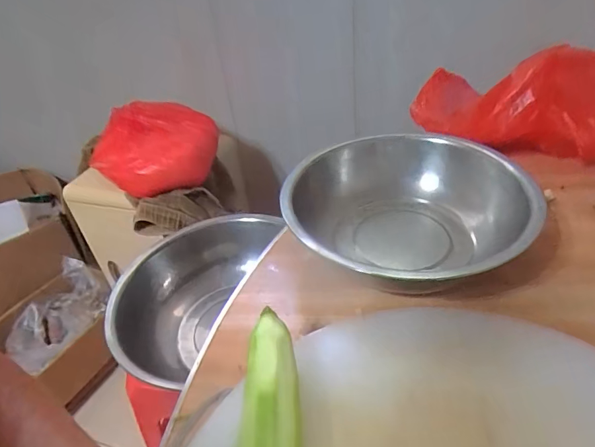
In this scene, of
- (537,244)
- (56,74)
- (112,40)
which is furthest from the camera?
(56,74)

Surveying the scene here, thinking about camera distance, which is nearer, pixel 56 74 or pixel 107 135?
pixel 107 135

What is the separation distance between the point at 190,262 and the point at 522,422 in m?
0.640

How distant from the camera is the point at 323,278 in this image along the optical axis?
0.470m

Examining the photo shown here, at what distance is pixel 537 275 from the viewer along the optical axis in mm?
457

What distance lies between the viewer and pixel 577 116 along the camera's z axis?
1.819ft

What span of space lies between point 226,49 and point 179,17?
158 mm

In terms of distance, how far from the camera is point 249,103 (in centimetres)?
85.0

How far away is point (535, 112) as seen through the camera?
0.557 meters

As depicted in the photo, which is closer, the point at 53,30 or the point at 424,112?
the point at 424,112

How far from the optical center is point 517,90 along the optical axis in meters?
0.536

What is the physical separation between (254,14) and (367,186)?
10.25 inches

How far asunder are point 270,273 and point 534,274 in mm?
293

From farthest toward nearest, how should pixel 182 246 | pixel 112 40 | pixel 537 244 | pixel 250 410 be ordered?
pixel 112 40
pixel 182 246
pixel 537 244
pixel 250 410

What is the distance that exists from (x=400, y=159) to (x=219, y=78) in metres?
0.454

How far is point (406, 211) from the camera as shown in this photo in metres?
0.569

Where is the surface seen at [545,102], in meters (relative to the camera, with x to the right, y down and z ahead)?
(0.320, -0.156, 0.545)

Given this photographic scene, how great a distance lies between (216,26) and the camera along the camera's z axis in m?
0.675

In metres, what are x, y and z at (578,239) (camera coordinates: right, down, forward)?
(0.328, 0.018, 0.492)

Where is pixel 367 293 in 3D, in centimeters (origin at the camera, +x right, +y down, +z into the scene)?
(7.6, 7.5, 45.4)

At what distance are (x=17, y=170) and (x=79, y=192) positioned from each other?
0.688 meters

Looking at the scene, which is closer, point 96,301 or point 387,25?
point 387,25

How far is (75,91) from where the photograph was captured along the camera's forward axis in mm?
1200
